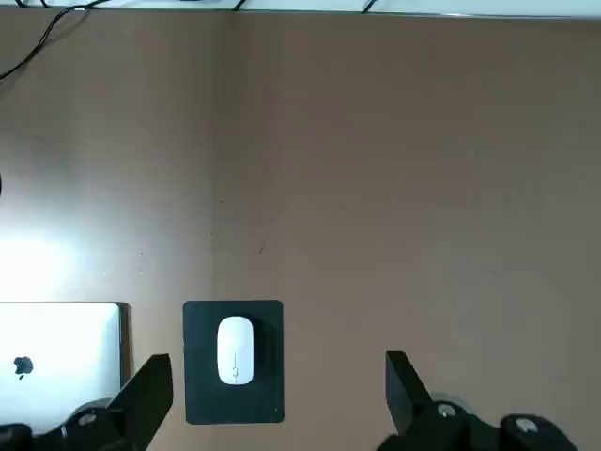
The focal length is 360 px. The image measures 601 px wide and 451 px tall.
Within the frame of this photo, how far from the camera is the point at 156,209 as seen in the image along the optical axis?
22.94 inches

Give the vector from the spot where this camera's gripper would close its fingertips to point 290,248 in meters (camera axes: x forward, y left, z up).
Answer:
(0.433, 0.009, 0.020)

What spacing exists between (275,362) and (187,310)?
0.548 ft

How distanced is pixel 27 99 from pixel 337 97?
49.2 cm

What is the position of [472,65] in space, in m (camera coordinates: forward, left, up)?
(0.580, -0.275, 0.260)

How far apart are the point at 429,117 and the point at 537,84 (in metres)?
0.18

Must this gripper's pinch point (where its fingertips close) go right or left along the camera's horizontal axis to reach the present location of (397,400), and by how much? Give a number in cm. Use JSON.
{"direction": "right", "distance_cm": 4.0}

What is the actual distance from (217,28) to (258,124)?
16.5 centimetres

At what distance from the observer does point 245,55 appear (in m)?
0.57

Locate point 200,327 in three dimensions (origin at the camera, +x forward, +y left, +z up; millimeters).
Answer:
(592, 165, -164)

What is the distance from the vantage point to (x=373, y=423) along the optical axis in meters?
0.60

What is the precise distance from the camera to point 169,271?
1.926 feet

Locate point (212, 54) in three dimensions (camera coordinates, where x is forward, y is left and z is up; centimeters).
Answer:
(57.4, 14.1, 27.5)

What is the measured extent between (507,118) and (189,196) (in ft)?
1.74

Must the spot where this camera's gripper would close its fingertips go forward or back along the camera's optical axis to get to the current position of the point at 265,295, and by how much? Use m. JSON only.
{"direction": "forward", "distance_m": 0.435}

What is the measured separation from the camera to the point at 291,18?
0.57 metres

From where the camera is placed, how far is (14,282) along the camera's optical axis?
1.915 feet

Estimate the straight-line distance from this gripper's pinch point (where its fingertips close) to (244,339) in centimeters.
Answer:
43.5

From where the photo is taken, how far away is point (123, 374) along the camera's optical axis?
1.940ft

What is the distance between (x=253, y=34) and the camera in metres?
0.57

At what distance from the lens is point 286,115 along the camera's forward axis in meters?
0.58

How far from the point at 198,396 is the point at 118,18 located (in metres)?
0.62
